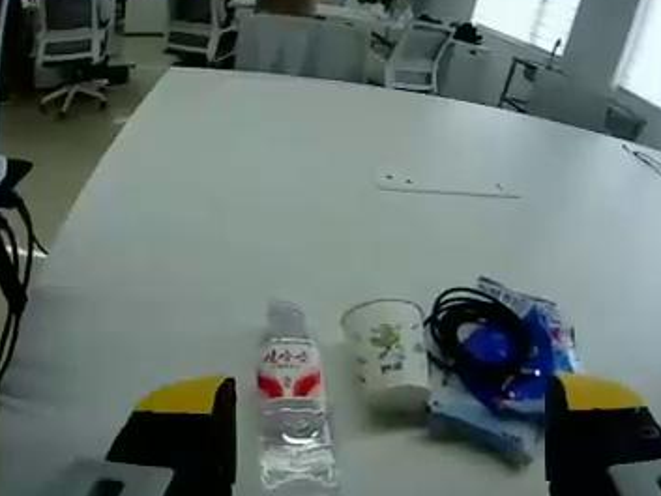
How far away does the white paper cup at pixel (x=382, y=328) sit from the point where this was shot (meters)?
0.304 m
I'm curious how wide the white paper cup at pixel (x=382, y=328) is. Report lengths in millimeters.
53 mm
